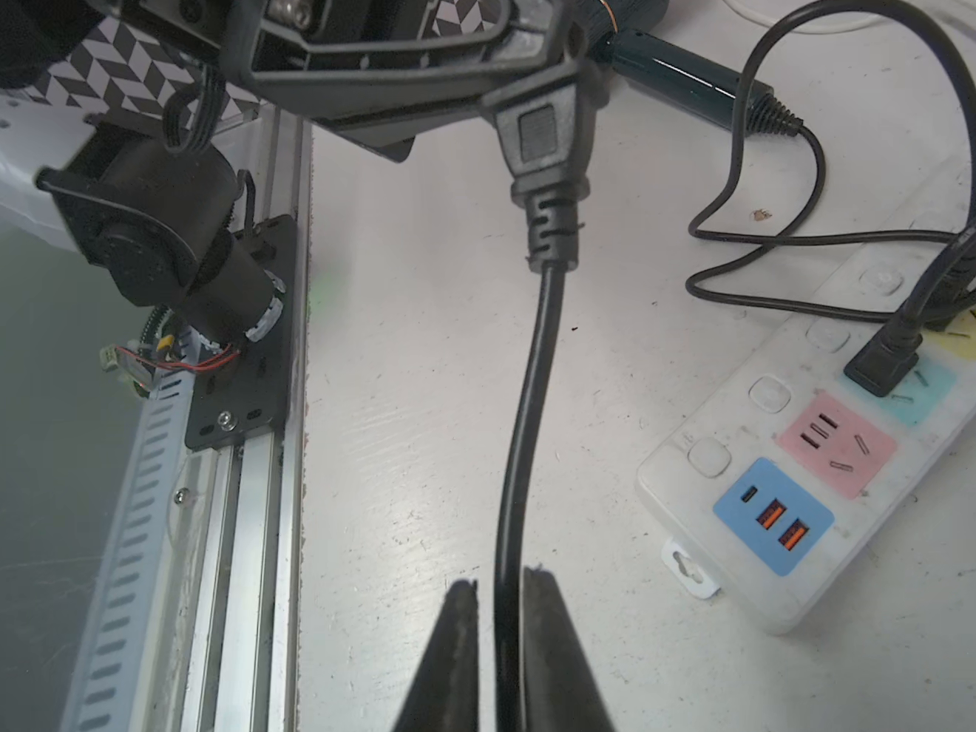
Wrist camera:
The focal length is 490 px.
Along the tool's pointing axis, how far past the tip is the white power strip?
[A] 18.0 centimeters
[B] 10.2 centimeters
[B]
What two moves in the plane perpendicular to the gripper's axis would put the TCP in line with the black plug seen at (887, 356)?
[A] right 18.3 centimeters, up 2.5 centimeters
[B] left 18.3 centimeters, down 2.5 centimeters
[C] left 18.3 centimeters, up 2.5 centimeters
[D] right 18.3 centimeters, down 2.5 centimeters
[D]
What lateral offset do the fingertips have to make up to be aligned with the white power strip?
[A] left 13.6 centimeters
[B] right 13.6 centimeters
[B]
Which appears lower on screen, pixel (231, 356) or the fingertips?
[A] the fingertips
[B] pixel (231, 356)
[A]
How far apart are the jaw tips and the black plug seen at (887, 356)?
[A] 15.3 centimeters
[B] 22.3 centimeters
[B]
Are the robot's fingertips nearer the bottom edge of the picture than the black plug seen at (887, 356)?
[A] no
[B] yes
[B]
